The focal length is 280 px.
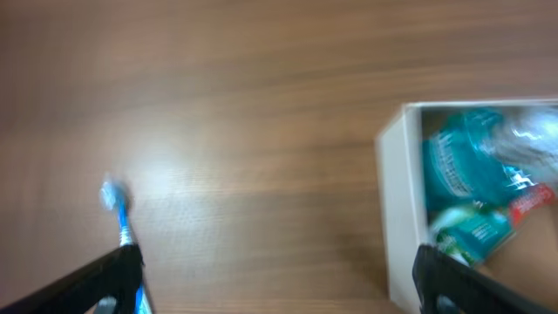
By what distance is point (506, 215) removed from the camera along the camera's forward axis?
0.273 metres

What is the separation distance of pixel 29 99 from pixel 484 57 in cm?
63.1

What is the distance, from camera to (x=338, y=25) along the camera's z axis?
39.2 cm

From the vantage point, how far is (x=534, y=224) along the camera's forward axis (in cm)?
31.3

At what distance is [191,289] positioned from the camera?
325 millimetres

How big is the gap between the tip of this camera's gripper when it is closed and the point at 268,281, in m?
0.250

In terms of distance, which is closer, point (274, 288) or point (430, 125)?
point (430, 125)

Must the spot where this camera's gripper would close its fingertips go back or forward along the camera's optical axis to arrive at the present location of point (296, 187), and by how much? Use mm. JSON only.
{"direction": "forward", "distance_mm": 249}

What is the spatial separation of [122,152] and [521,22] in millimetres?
557

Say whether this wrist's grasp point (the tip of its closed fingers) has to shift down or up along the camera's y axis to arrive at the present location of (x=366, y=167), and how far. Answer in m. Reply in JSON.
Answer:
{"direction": "up", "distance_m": 0.023}

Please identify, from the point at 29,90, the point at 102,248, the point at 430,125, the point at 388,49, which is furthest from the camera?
the point at 29,90

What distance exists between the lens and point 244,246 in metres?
0.332

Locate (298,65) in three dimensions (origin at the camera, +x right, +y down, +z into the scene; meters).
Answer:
(0.026, -0.124, 0.382)

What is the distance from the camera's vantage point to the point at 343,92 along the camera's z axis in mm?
368

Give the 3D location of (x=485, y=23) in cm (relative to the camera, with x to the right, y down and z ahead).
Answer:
(27.7, -18.0, 37.6)

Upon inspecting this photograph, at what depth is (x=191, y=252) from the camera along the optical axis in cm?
33.5

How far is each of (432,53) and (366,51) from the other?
8.6 centimetres

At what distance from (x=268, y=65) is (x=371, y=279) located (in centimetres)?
29.5

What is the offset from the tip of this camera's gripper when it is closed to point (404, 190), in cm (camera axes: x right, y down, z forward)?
(11.5, -0.4, 16.0)

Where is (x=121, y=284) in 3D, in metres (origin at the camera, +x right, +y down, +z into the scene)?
(-0.047, 0.038, 0.084)

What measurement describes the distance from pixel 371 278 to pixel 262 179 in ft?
0.550

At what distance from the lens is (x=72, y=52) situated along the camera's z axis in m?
0.417

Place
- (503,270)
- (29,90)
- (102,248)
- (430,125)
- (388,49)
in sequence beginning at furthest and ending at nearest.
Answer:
1. (29,90)
2. (388,49)
3. (102,248)
4. (503,270)
5. (430,125)

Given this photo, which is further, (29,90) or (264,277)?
(29,90)

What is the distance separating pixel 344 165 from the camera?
0.345 meters

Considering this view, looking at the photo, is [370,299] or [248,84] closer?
[370,299]

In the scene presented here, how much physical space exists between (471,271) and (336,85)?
1.065 feet
